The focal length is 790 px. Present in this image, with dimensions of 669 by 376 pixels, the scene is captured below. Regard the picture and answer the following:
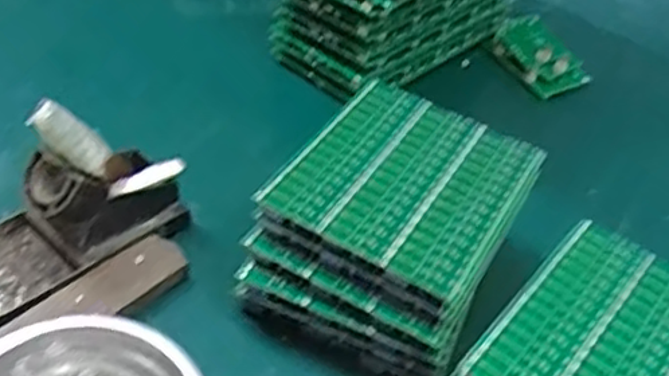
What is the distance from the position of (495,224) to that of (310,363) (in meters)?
0.13

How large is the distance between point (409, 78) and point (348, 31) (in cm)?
8.0

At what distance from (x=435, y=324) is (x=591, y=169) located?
273 millimetres

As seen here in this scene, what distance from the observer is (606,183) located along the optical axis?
634 mm

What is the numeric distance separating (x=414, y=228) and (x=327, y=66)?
0.25 metres

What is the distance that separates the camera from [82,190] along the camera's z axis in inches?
17.84

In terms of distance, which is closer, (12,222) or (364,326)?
(364,326)

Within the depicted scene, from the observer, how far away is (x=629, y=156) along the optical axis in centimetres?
66.6

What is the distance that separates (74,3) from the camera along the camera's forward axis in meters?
0.91

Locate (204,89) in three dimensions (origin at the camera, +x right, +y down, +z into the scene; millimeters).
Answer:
(-177, -135, 1071)

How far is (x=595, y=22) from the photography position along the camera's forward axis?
0.81m

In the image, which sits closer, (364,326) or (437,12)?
(364,326)

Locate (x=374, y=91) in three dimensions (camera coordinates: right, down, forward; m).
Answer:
(0.026, -0.065, 0.535)

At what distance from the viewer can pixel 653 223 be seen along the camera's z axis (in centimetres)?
60.4

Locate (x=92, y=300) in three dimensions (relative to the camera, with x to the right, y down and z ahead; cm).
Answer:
(-14.2, 6.6, 45.5)

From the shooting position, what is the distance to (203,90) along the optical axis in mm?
1073

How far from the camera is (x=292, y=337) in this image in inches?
18.64

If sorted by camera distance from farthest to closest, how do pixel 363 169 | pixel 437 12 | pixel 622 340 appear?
pixel 437 12 → pixel 363 169 → pixel 622 340

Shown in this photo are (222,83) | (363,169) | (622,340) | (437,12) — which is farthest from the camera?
(222,83)

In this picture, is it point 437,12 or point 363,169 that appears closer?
point 363,169

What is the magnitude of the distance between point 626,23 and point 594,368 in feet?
1.68

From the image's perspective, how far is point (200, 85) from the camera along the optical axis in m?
1.07

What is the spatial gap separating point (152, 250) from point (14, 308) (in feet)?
0.29
